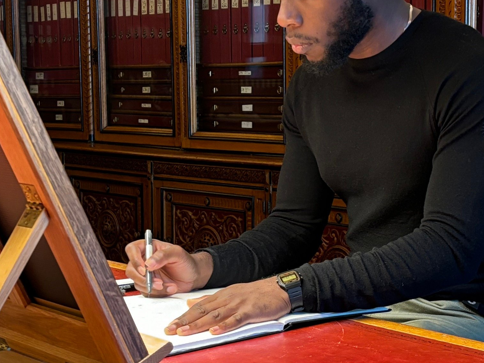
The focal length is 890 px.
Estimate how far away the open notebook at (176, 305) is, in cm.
116.0
